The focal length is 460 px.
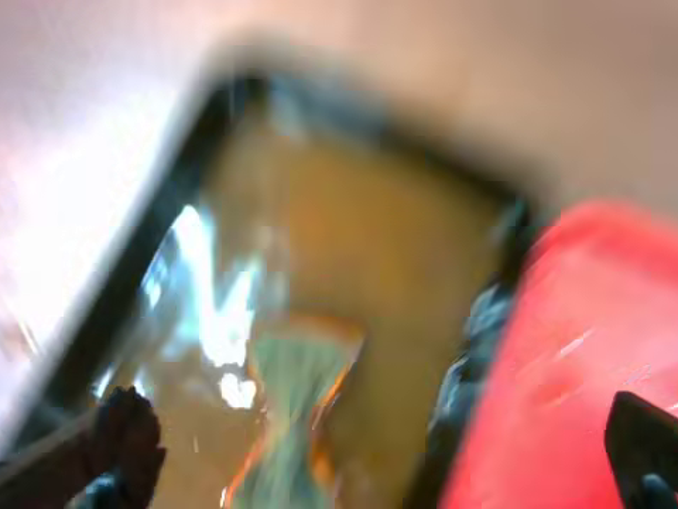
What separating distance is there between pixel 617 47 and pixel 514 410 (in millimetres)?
230

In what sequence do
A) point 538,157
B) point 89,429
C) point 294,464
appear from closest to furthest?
point 89,429 < point 294,464 < point 538,157

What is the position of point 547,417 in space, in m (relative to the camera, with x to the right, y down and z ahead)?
(0.111, 0.087, 0.234)

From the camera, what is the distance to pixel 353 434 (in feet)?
0.759

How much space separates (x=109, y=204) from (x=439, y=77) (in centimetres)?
19.7

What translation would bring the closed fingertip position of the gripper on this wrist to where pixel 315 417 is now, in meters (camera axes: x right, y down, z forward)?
(-0.019, 0.048, 0.138)

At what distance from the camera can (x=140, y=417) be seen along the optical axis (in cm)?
9.0

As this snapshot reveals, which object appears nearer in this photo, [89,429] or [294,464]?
[89,429]

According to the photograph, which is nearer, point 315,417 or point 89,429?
point 89,429

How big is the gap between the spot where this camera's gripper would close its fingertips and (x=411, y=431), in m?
0.151

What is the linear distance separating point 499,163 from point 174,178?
7.05 inches

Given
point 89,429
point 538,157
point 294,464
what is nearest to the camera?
point 89,429

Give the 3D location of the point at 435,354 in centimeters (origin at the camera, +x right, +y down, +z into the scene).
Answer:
(5.1, 5.2, 23.7)

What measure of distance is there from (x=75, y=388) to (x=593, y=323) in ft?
0.891

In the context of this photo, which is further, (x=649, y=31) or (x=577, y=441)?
(x=649, y=31)

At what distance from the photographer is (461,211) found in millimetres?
246

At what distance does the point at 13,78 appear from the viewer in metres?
0.265

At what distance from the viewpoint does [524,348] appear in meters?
0.239

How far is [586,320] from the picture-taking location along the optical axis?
0.242m

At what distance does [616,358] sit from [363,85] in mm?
209

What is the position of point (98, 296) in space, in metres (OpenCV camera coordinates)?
(-0.122, 0.021, 0.244)

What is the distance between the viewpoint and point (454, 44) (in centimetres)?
26.9

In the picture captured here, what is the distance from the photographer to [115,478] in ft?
0.269

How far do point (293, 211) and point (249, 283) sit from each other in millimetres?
44

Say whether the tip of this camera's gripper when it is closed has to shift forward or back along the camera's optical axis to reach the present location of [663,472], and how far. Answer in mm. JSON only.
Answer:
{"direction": "back", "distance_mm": 26}

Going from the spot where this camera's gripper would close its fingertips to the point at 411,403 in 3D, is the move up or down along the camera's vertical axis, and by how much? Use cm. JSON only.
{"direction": "down", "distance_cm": 4.3}

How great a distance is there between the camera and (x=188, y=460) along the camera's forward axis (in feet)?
0.755
